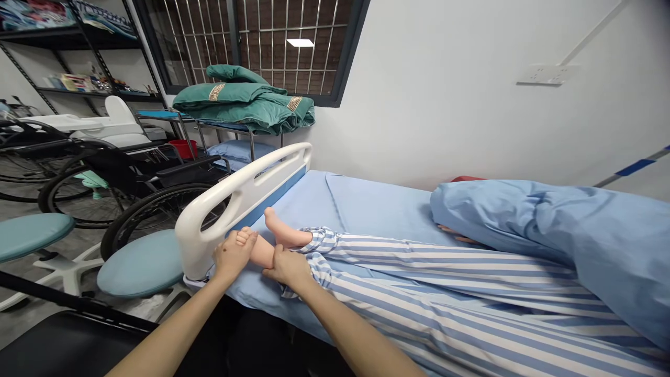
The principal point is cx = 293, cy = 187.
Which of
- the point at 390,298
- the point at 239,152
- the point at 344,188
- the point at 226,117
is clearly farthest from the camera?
the point at 239,152

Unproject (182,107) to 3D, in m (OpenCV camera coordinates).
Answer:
(-0.790, -0.752, 1.152)

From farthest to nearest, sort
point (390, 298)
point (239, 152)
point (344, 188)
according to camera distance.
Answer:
point (239, 152)
point (344, 188)
point (390, 298)

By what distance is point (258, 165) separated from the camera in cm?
48.5

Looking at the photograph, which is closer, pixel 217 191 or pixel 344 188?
pixel 217 191

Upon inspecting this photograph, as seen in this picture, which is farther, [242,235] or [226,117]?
[226,117]

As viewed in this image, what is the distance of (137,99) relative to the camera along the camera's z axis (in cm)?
155.3

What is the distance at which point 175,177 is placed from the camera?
953 mm

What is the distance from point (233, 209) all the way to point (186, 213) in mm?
131

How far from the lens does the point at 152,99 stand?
162.4cm

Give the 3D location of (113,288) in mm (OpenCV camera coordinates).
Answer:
(-500, 368, 449)

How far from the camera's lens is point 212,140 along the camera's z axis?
6.014 feet

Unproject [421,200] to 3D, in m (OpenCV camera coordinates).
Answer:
(0.664, 0.089, 0.843)

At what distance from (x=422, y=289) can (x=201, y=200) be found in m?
0.612

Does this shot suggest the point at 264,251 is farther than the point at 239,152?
No

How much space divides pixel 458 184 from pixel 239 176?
80.1 centimetres

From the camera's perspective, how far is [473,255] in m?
0.413

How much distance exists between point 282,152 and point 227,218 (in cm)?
36.0

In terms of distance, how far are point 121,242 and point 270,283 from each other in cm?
63.6

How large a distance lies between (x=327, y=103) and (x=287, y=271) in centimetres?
136.1

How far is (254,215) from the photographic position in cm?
54.7

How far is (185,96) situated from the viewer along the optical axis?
104.4 centimetres

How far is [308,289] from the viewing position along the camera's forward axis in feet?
0.996
